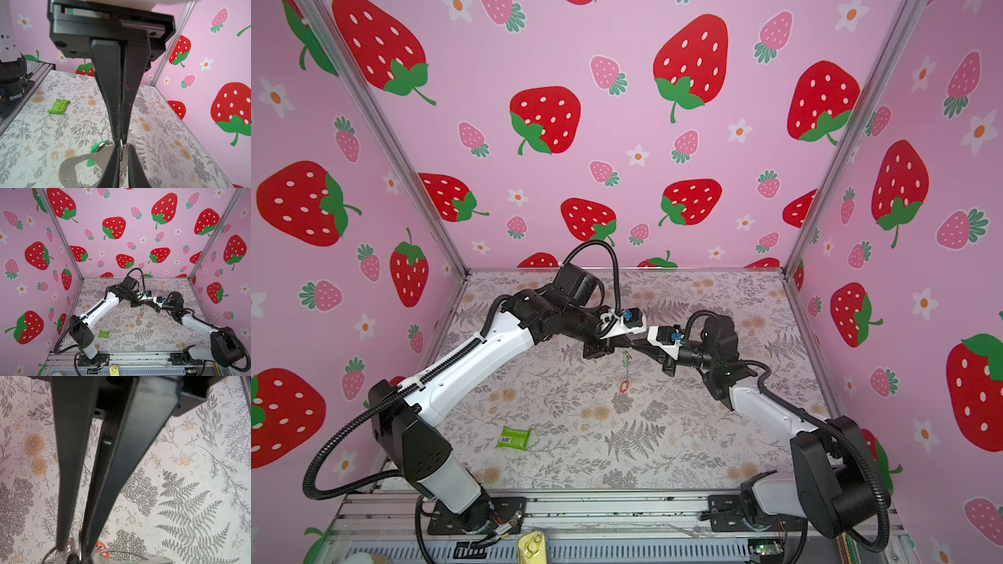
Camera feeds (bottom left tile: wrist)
* **farther from viewpoint pixel 67,483 vs pixel 234,422:** Pixel 234,422
* **camera-to-pixel 95,498 distance:** 9.4 centimeters
* **distance camera to pixel 13,498:** 33.7 centimeters
